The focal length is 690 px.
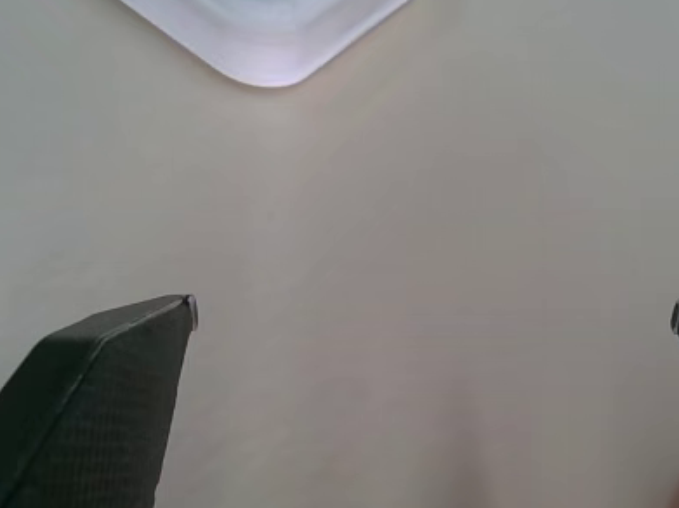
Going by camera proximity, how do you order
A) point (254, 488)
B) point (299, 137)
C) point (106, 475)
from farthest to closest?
point (299, 137) → point (254, 488) → point (106, 475)

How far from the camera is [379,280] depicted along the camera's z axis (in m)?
0.165

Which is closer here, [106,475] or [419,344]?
[106,475]

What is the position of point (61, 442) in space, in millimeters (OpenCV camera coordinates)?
(-25, 17, 63)

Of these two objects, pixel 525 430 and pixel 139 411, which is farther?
pixel 525 430

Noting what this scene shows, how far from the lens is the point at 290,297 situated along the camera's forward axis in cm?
15.9

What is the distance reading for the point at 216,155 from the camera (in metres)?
0.177

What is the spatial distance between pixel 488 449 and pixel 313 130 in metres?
0.095

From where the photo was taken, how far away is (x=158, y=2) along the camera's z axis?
18.0 centimetres

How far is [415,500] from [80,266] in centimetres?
8.7

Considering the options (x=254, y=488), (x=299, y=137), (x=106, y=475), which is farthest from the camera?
(x=299, y=137)

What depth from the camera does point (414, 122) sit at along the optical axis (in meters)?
0.194

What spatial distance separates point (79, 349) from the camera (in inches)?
2.88

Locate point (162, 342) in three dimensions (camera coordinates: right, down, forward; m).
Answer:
(-0.023, 0.012, 0.092)

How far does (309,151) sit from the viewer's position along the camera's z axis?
183 mm

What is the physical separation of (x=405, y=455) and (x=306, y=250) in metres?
0.054

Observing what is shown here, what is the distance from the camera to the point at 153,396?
87mm

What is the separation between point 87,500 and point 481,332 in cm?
11.0

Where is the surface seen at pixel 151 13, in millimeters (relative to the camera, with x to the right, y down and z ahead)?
(-49, -63, 186)

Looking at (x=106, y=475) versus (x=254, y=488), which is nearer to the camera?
(x=106, y=475)

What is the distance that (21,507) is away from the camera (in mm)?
58

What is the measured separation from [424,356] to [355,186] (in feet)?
0.163
